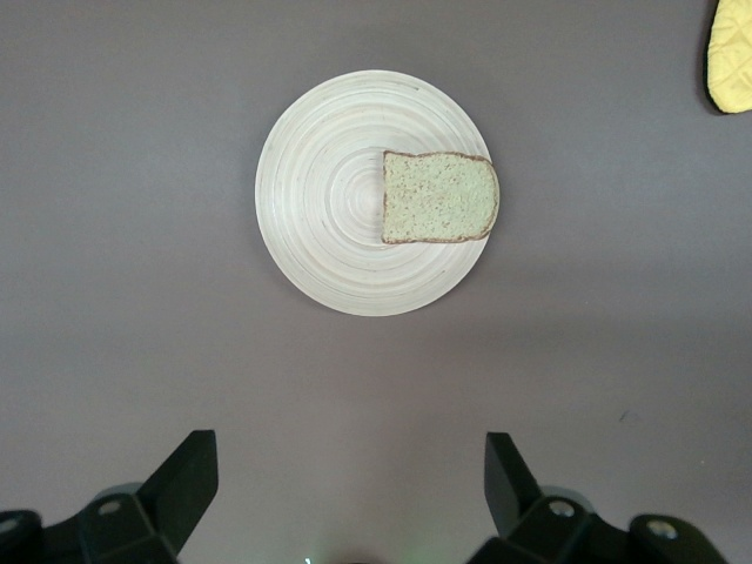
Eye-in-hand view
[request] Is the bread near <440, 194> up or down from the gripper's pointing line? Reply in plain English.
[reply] The gripper should go up.
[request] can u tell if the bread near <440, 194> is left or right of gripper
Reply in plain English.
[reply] Should be right.
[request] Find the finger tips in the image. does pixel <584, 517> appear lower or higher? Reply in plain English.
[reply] Pixel <584, 517> is lower in the image.
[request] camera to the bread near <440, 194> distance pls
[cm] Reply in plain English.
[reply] Looks like 56.3 cm.
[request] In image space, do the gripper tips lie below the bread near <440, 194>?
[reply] Yes.
